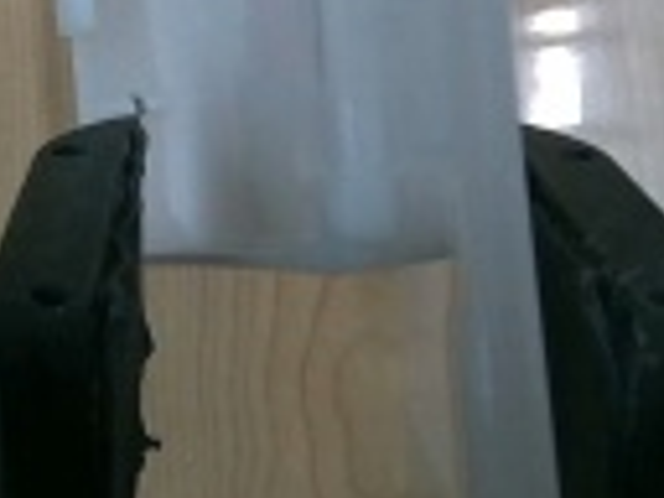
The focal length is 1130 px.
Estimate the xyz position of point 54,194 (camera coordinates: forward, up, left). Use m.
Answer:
(0.091, 0.004, 0.023)

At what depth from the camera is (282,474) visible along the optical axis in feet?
0.554

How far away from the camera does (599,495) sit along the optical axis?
3.26 inches

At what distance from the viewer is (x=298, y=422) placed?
0.553 ft

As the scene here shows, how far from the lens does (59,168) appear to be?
95mm

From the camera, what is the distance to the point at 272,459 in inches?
6.64

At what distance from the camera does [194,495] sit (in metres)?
0.169

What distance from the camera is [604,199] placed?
0.298ft

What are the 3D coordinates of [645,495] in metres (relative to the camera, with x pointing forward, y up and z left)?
(0.081, -0.016, -0.021)

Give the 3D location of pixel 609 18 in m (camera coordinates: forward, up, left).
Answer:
(0.165, 0.034, -0.040)

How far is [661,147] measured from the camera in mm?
167

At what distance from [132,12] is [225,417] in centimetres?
6.2

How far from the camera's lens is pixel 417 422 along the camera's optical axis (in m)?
0.169
